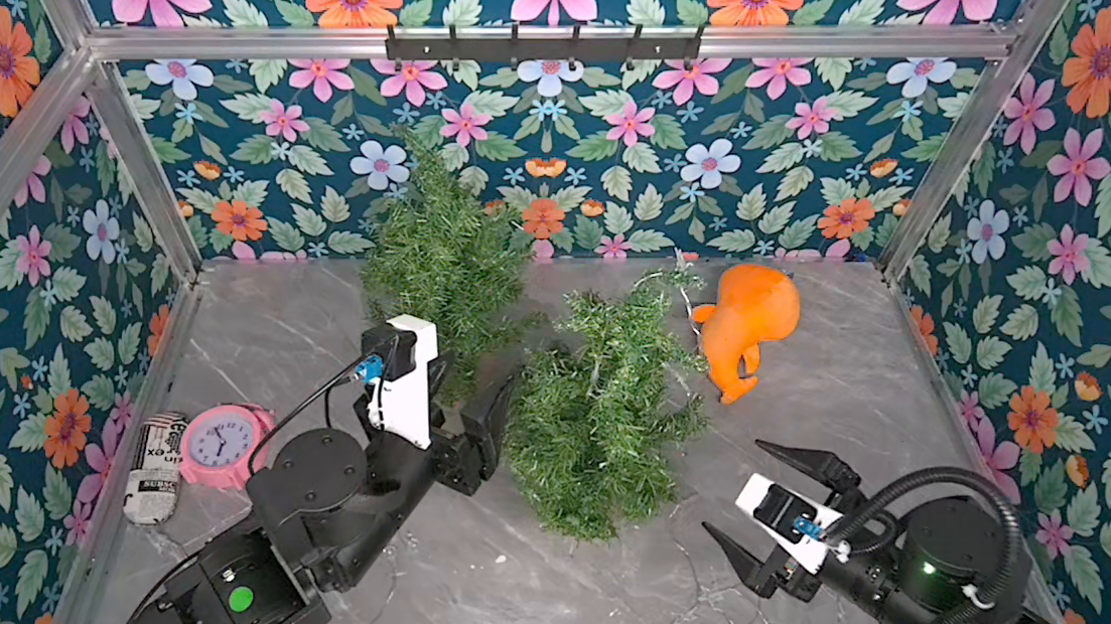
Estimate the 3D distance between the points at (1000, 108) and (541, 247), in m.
0.680
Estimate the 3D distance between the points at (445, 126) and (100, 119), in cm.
47.4
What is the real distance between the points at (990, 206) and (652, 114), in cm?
49.0
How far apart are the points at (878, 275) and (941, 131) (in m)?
0.258
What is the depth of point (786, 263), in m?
1.246
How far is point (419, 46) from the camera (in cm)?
93.8
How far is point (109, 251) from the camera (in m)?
1.063
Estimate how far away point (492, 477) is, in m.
0.575
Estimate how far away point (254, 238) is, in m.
1.232
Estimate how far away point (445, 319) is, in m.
0.831
